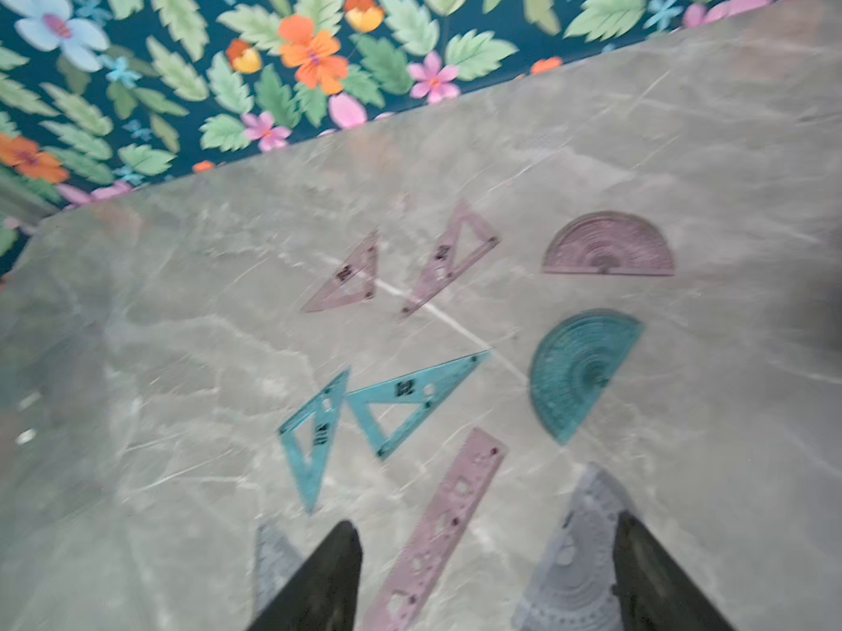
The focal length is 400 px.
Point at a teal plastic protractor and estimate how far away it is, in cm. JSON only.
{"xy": [579, 367], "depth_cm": 29.2}
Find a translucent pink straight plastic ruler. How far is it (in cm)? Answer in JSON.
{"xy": [429, 554], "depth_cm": 26.7}
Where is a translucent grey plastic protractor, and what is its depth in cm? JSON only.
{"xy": [573, 591], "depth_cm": 23.6}
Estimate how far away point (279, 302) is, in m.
0.416
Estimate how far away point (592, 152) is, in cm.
37.7
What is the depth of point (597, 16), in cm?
40.2
